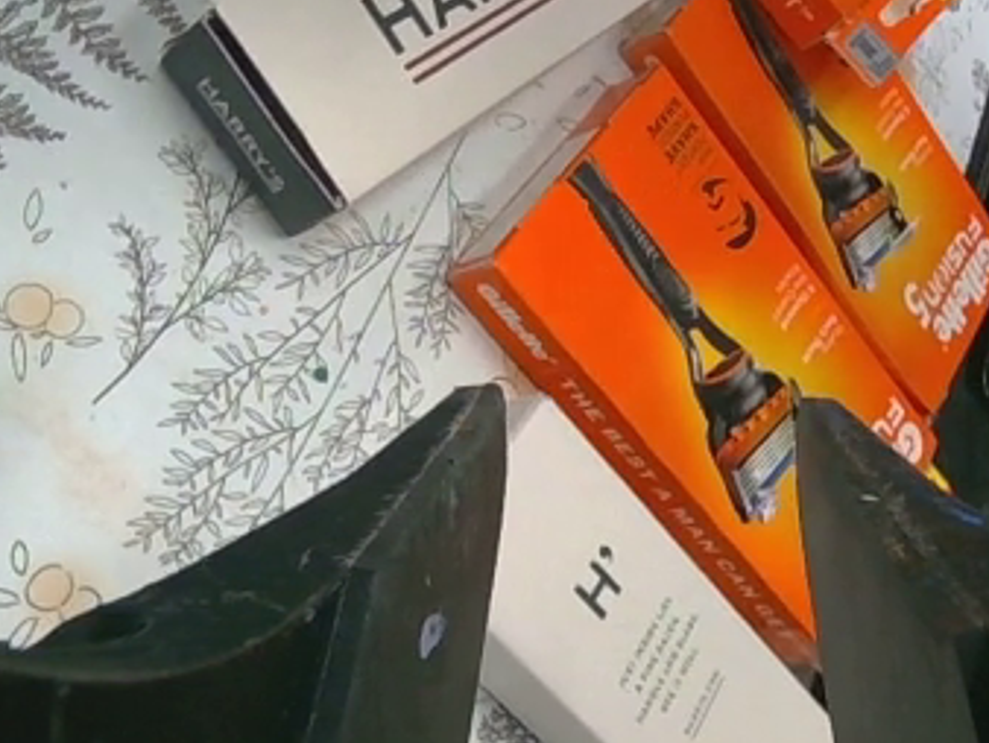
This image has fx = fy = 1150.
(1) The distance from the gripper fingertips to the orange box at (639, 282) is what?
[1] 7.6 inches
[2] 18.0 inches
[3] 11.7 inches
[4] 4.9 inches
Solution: 1
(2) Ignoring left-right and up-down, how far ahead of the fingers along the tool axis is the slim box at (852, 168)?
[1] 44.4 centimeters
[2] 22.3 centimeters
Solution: 2
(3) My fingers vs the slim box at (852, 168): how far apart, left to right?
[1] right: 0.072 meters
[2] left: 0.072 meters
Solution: 1
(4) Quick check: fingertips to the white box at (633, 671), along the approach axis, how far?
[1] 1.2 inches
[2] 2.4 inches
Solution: 1
